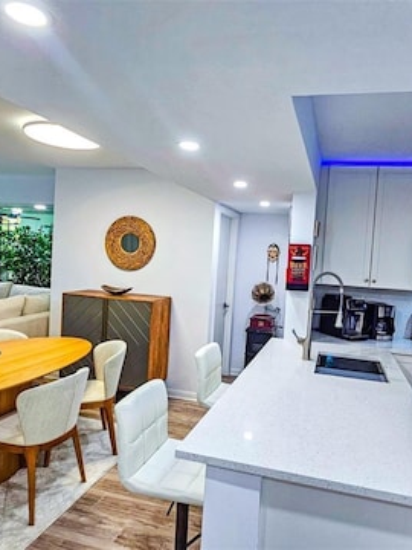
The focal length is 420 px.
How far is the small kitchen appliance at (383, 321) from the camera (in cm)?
357.6
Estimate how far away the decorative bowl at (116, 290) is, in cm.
432.6
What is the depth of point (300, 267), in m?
3.299
